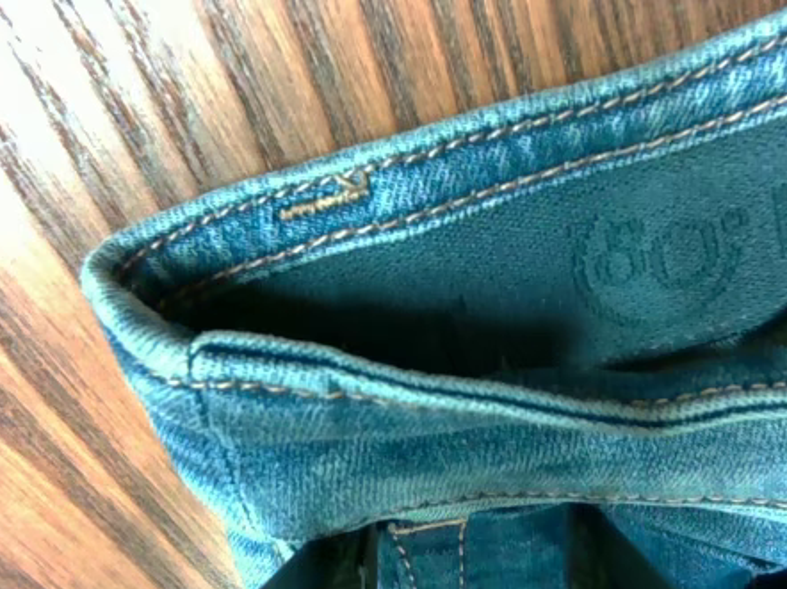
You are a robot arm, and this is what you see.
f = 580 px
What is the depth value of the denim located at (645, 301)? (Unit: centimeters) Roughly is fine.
The camera is 8 cm from the denim located at (645, 301).
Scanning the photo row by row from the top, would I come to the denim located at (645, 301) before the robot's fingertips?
Yes.
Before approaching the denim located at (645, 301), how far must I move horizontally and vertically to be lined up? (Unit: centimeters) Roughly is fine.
Jog 2 cm to the right and 4 cm up.
